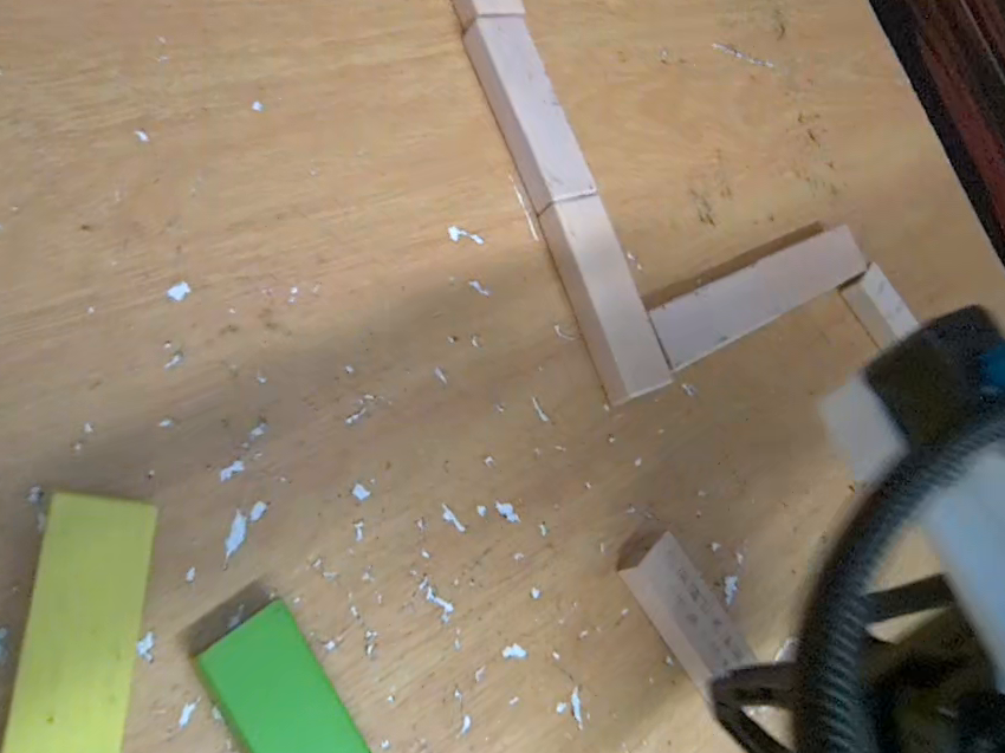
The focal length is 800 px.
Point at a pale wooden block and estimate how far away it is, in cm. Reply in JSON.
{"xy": [578, 231], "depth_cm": 36.1}
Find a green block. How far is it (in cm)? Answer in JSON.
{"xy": [271, 688], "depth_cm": 24.1}
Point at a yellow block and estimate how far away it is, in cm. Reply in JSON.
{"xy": [73, 668], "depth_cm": 21.9}
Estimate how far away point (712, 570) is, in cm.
35.9
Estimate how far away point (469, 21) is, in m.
0.38
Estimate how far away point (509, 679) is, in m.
0.29
